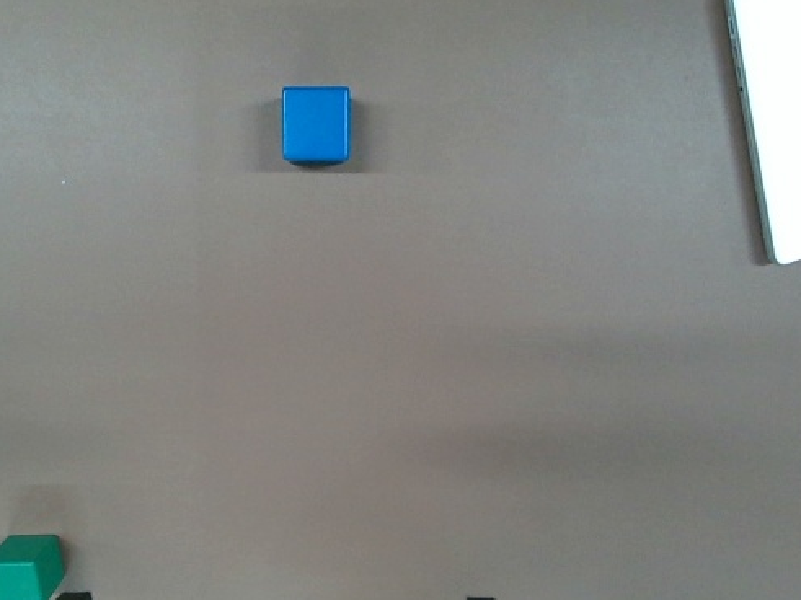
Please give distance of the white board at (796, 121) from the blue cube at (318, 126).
Roughly 382 mm in a straight line.
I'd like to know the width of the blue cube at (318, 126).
About 51 mm.
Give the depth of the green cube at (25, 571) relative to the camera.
It's 567 mm away.
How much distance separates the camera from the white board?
497 mm.
